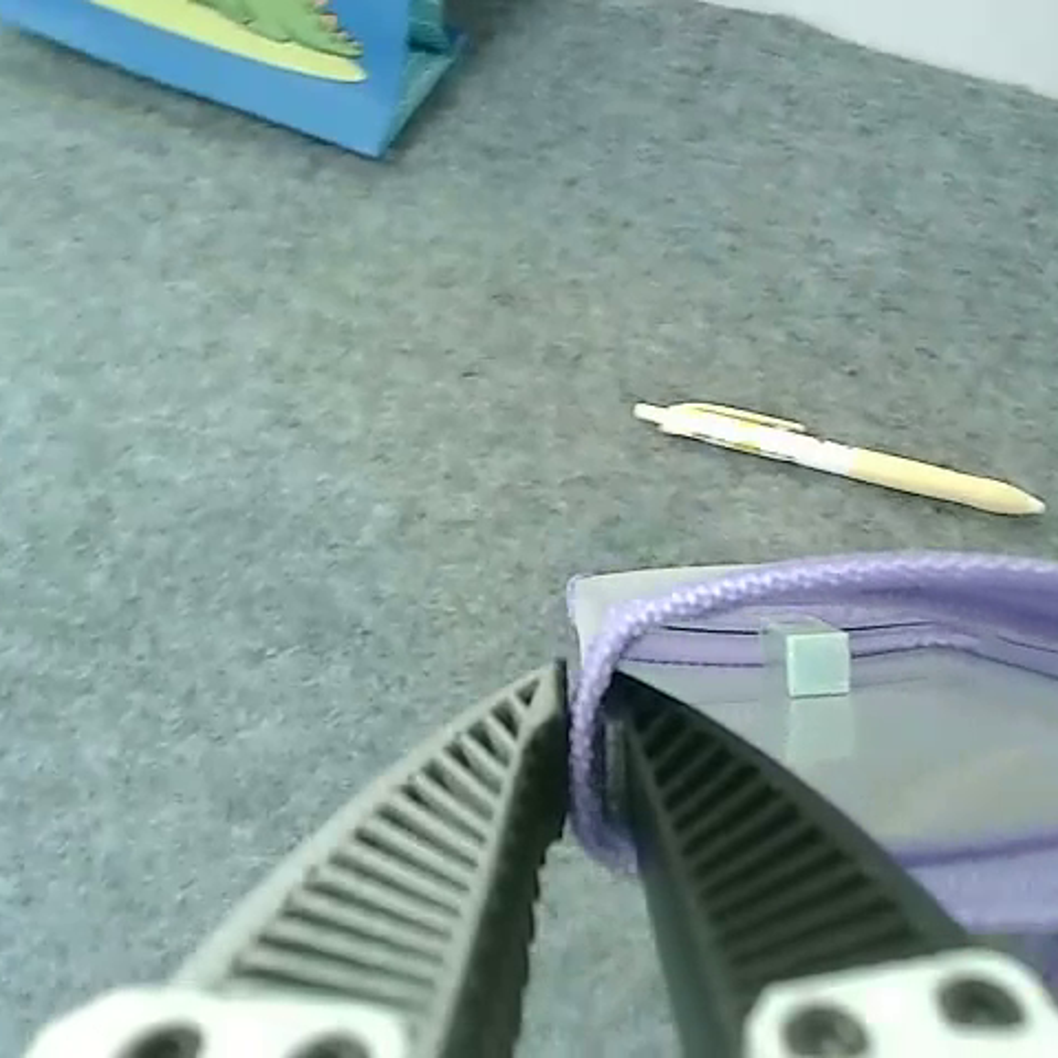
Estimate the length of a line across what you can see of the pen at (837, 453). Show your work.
Actual size ≈ 14.6 cm
Edges: (638, 404), (1043, 504)
Size in the image = √((1043 − 638)² + (504 − 404)²) = 417 px
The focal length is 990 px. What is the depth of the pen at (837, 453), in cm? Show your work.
Depth = focal length × actual size ÷ size in the image = 990 × 14.6 ÷ 417 = 34.7 cm
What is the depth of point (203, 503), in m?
0.33
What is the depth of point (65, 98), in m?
0.41
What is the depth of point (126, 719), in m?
0.30
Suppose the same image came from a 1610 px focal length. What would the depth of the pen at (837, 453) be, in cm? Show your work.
Depth = focal length × actual size ÷ size in the image = 1610 × 14.6 ÷ 417 = 56.4 cm
